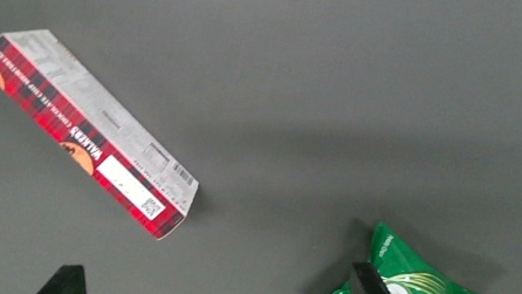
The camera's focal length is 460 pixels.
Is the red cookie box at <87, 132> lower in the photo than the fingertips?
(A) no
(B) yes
A
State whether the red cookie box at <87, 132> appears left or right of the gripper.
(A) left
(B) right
A
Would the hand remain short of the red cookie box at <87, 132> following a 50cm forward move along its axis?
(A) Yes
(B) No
B
